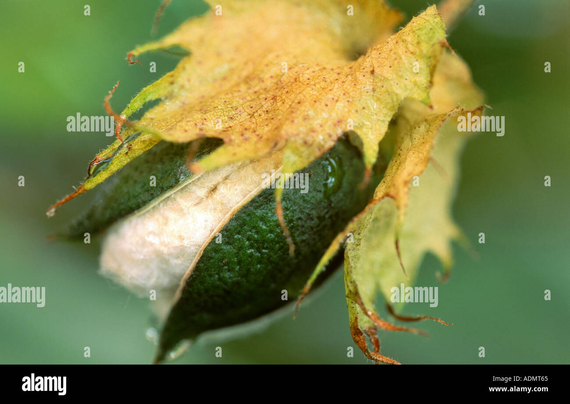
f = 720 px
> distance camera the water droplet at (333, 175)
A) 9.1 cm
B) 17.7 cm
A)
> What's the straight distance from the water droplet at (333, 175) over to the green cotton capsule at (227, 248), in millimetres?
16 mm
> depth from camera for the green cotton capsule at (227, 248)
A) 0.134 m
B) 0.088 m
B)
